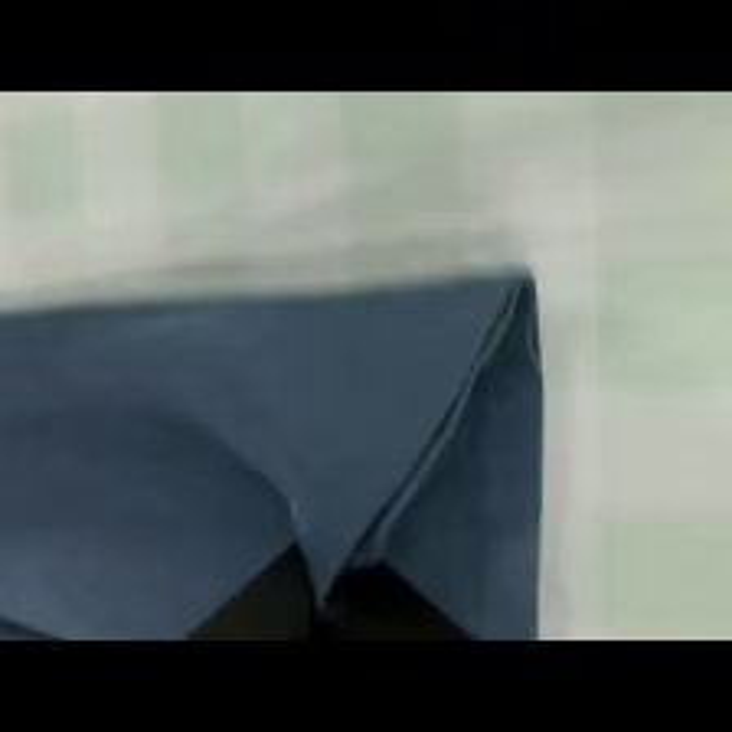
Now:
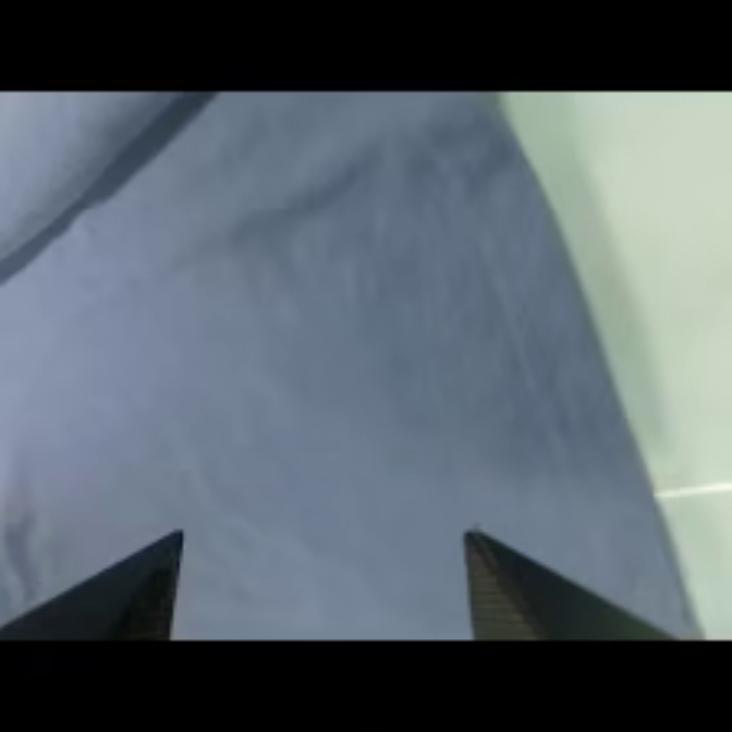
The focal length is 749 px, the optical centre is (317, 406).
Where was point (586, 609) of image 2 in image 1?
on the gripper
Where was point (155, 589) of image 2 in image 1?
on the gripper
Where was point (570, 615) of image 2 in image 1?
on the gripper
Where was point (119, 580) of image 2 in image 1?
on the gripper
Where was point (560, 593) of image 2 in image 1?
on the gripper
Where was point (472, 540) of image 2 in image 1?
on the gripper
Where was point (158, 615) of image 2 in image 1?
on the gripper
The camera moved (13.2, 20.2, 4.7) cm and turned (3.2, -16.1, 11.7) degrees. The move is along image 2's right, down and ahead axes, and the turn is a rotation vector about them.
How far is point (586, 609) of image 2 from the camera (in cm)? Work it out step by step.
In image 1: it moves with the camera, so can't triangulate
Depth ≈ 14.4 cm
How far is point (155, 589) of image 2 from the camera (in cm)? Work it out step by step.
In image 1: it moves with the camera, so can't triangulate
Depth ≈ 16.9 cm
